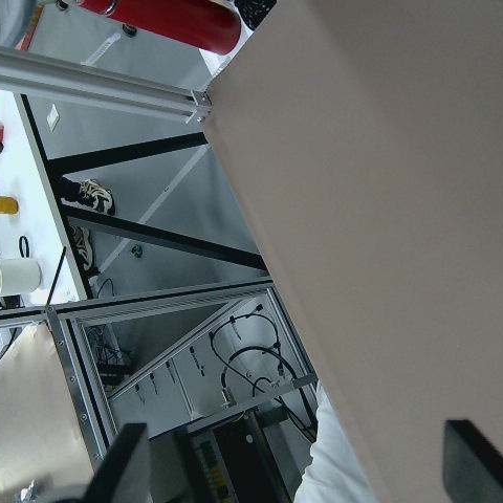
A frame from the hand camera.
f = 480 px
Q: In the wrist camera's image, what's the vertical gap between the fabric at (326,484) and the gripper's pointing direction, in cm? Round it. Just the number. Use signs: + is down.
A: 24
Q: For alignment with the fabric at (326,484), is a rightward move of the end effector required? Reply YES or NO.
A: YES.
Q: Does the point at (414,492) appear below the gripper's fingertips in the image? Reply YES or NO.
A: YES.
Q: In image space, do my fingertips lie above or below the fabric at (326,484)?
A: Above.
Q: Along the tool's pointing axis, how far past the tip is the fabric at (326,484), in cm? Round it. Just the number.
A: 36
